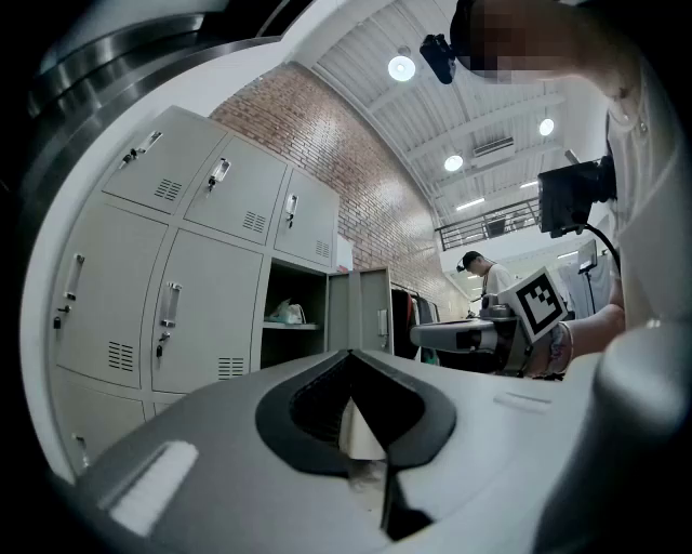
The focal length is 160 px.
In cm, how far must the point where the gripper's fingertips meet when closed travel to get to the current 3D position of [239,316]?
42.7

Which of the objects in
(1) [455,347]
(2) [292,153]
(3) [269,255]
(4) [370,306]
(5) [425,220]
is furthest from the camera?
(5) [425,220]

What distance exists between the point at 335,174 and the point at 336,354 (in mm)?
1845

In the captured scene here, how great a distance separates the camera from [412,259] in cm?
267.9

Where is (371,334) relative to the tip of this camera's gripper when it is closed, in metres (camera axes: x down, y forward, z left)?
(0.152, 0.431, -0.077)

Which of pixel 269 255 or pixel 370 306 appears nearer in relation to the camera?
pixel 269 255

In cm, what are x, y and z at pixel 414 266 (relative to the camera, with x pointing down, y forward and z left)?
(-15.1, 270.5, -117.8)

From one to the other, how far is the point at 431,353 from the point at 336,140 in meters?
2.64

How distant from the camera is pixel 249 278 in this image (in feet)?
1.46

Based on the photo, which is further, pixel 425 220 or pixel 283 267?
pixel 425 220

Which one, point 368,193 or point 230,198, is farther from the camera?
point 368,193

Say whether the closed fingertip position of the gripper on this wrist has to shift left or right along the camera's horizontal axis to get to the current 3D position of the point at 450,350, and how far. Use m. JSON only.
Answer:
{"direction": "right", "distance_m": 0.110}

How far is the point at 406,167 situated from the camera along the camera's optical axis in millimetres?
4114

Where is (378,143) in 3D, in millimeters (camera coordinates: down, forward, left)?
(-2879, 2950, -702)

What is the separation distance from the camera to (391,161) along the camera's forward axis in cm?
323.2

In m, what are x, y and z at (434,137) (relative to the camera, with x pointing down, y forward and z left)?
(-3.773, 3.363, -2.393)

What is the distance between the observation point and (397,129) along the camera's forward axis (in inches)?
129.27

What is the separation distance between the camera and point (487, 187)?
14.170 ft

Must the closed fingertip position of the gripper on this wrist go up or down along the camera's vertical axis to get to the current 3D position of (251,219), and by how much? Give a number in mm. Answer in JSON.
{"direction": "up", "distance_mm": 239}

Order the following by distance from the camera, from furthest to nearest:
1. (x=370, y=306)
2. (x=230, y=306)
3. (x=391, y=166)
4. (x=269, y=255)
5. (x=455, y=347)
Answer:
(x=391, y=166), (x=370, y=306), (x=269, y=255), (x=230, y=306), (x=455, y=347)

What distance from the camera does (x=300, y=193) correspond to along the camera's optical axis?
2.122 feet

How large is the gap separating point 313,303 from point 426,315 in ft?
3.59

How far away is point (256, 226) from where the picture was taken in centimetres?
48.9

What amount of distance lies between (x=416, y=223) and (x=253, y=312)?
373.0 centimetres

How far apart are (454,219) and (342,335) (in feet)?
21.82

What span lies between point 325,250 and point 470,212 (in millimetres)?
6663

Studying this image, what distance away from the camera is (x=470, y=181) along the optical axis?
425.5 centimetres
